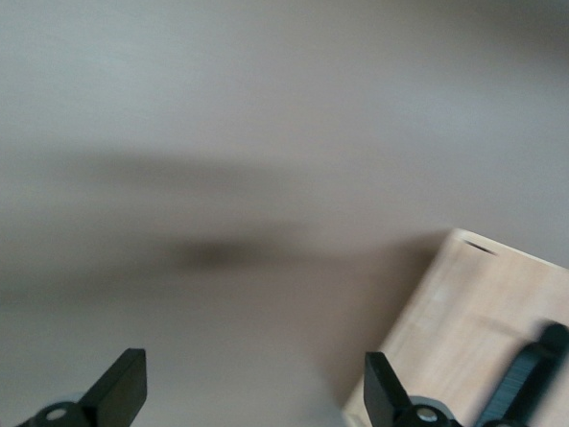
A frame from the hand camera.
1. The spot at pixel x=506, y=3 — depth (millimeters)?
Somewhere near 477 millimeters.
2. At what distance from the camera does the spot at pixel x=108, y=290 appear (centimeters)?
I'd say 39.4 centimeters.
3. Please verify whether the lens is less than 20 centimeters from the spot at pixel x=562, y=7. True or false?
False
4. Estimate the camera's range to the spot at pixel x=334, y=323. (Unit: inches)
Estimated at 20.6 inches.
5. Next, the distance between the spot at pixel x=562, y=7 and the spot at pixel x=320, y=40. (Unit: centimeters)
Straight line: 36.2 centimeters.
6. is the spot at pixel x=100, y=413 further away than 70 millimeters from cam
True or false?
True
